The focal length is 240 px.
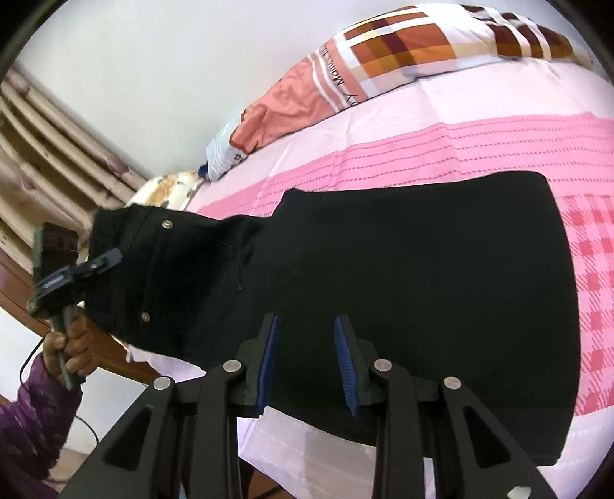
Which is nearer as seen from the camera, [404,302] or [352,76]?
[404,302]

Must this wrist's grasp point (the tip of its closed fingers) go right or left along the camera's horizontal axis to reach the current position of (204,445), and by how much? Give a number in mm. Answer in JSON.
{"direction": "left", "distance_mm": 27}

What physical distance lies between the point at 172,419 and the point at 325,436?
12.5 cm

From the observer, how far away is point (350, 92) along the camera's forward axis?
355 millimetres

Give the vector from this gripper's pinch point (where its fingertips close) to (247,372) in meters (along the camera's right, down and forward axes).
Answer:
(-0.022, 0.005, -0.051)

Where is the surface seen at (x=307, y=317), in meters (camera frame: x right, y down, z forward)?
(0.002, 0.045, 0.183)

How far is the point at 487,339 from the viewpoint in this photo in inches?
3.99

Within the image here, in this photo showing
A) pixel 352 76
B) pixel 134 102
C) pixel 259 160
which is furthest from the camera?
pixel 134 102

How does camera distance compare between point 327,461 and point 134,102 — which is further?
point 134,102

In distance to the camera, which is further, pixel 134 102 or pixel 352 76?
pixel 134 102

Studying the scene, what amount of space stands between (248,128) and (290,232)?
1.389ft

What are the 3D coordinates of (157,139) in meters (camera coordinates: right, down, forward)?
(-0.610, -0.500, 0.748)

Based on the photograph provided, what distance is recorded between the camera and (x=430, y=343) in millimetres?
122

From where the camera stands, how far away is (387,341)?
0.457 feet

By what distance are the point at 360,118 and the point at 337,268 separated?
0.295 meters

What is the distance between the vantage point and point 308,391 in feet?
0.503

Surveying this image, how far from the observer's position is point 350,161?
29.1 cm

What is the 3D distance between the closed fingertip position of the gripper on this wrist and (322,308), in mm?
52

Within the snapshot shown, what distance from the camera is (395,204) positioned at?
0.620 feet

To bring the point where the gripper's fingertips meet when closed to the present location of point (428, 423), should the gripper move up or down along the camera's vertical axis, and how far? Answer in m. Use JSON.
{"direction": "down", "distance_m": 0.020}

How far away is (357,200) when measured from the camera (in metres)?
0.217

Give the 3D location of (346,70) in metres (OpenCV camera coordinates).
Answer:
(0.075, -0.342, 0.320)

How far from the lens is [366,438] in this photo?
11.5cm

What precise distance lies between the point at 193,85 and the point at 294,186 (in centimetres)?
58.5

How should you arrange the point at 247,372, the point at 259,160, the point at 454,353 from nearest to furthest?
the point at 247,372 < the point at 454,353 < the point at 259,160

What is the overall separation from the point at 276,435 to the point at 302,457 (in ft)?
0.102

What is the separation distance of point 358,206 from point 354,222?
0.061 ft
